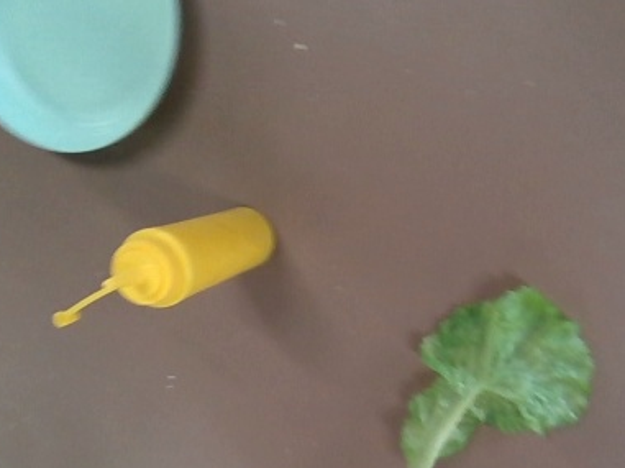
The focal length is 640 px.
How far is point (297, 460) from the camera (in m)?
0.548
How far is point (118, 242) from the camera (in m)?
0.530
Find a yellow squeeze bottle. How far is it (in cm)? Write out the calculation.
Location: (166, 263)
Edges: (152, 229), (169, 305)
Span in the image = √((169 - 152)² + (305 - 229)²) = 78 px
Real span ≈ 4.6 cm
Distance = focal length · real span / span in the image = 640 · 4.6 / 78 = 37.7 cm
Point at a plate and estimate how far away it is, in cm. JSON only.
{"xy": [58, 20], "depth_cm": 48.3}
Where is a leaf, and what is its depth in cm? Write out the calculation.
Location: (509, 357)
Edges: (409, 411), (579, 338)
Span in the image = √((579 - 409)² + (411 - 338)²) = 185 px
Real span ≈ 13.6 cm
Distance = focal length · real span / span in the image = 640 · 13.6 / 185 = 47.0 cm
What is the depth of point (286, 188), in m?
0.480
